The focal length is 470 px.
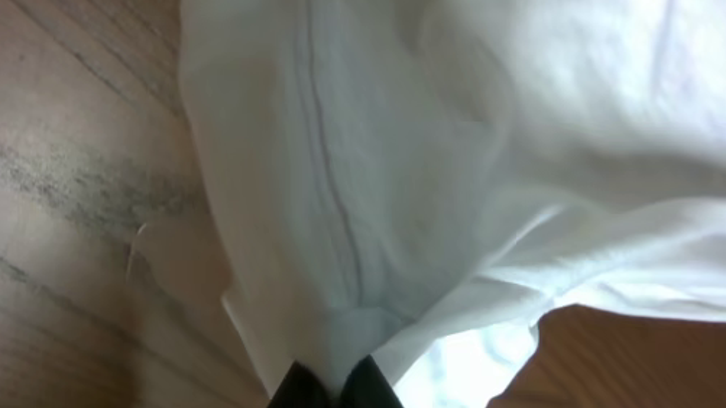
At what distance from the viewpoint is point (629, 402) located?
0.329m

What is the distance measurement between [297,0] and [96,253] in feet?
0.373

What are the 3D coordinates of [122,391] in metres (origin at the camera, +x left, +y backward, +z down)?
(0.101, -0.190, 0.078)

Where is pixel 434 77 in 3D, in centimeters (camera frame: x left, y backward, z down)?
(-2.6, -17.5, -4.7)

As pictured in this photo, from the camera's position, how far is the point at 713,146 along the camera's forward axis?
8.91 inches

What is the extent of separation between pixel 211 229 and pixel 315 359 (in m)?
0.109

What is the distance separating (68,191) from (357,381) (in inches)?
5.13

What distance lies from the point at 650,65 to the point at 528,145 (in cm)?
6.3

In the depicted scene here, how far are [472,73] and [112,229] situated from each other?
143 mm

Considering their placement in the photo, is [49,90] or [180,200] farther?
[180,200]

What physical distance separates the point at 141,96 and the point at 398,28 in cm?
9.0

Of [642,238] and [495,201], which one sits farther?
[642,238]

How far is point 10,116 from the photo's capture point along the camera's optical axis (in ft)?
0.453

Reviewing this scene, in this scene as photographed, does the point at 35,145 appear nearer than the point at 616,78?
Yes

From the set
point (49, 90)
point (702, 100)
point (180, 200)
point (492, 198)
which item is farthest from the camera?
point (702, 100)

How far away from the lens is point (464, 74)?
0.580ft

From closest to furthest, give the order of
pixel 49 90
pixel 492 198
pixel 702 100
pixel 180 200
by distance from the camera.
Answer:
pixel 49 90 → pixel 180 200 → pixel 492 198 → pixel 702 100

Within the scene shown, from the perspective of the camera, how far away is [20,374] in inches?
6.74

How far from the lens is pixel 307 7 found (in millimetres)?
153

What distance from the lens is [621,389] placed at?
0.319m

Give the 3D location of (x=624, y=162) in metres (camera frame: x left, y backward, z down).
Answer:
(-0.114, -0.212, -0.018)

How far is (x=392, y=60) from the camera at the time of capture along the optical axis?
16.9 centimetres

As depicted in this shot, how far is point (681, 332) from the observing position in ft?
1.038
